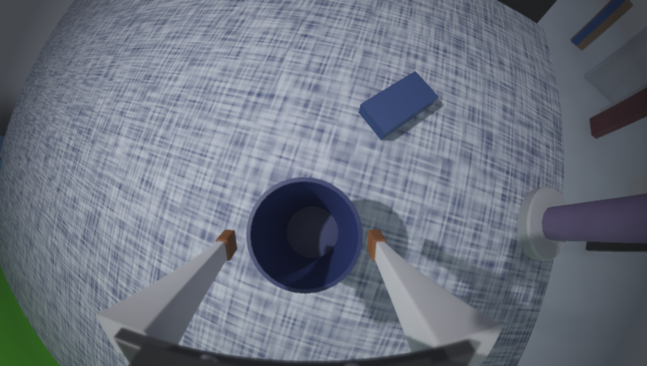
The depth at point (230, 60) is 10.6 inches.
From the viewpoint of this photo, point (278, 84) is 10.2 inches away.
A straight line from the cup seen at (304, 235) to the block seen at (397, 104) would be 6.1 inches long.
In camera coordinates, the block seen at (397, 104) has a depth of 9.0 inches.
